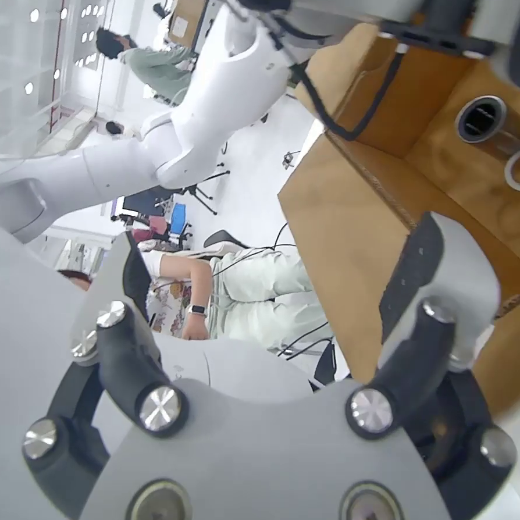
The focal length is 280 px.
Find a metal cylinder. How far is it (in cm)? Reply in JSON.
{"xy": [487, 123], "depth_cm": 28.3}
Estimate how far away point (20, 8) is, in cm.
423.5
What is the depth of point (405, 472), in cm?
4.8
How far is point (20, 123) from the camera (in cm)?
499.8
